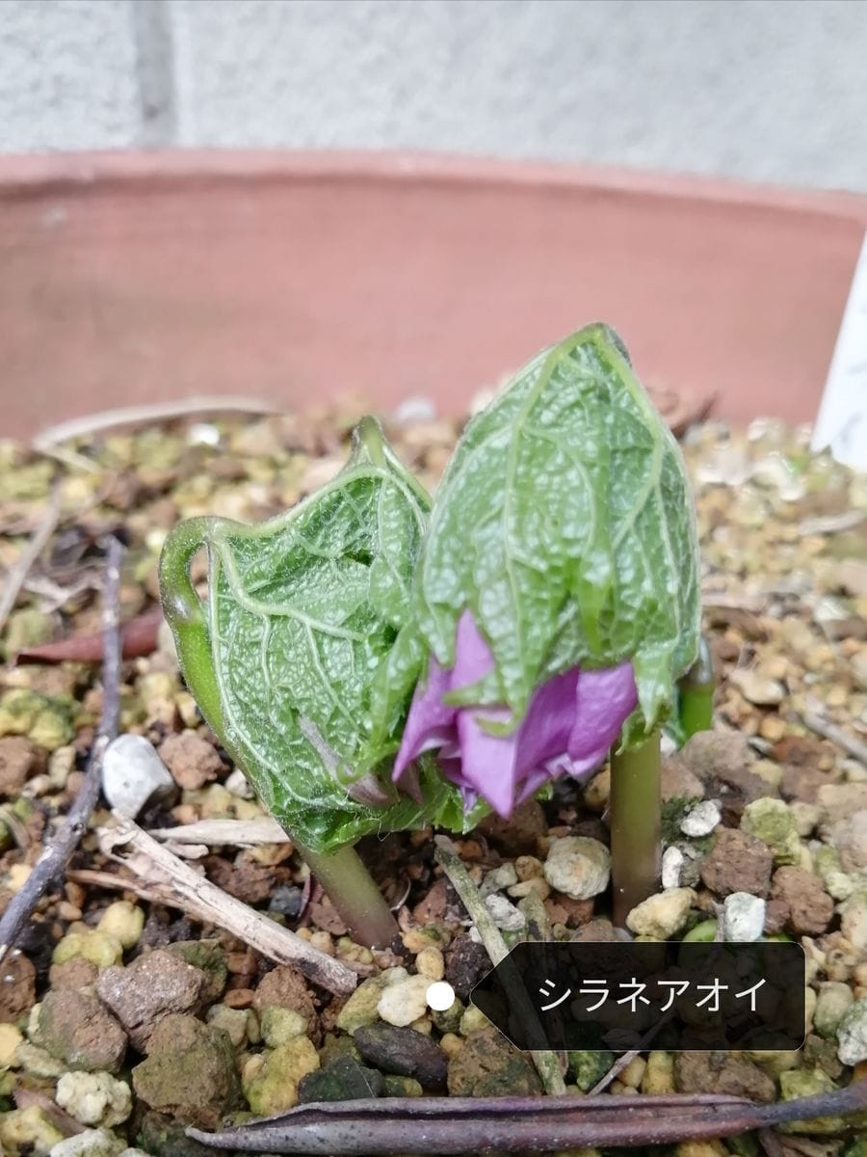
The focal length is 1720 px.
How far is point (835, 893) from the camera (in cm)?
21.5
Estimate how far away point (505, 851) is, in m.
0.222
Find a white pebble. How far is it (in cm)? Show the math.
Location: (133, 774)
Edges: (128, 735), (134, 818)
Size in pixels = √((134 - 128)² + (818 - 735)²) = 83 px
Physical size ≈ 1.1 cm
Depth = focal length · physical size / size in pixels = 1720 · 1.1 / 83 = 22.8 cm
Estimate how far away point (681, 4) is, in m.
0.305
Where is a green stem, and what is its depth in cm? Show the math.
Location: (636, 825)
Edges: (624, 927), (645, 739)
Size in pixels = √((645 - 624)² + (927 - 739)²) = 189 px
Physical size ≈ 2.2 cm
Depth = focal length · physical size / size in pixels = 1720 · 2.2 / 189 = 20.0 cm
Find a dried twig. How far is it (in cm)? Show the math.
Location: (219, 904)
Edges: (100, 831), (353, 988)
Size in pixels = √((353 - 100)² + (988 - 831)²) = 298 px
Physical size ≈ 3.7 cm
Depth = focal length · physical size / size in pixels = 1720 · 3.7 / 298 = 21.4 cm
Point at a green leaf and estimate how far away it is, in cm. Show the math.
Location: (310, 646)
Edges: (324, 850), (362, 423)
Size in pixels = √((362 - 324)² + (850 - 423)²) = 429 px
Physical size ≈ 4.8 cm
Depth = focal length · physical size / size in pixels = 1720 · 4.8 / 429 = 19.2 cm
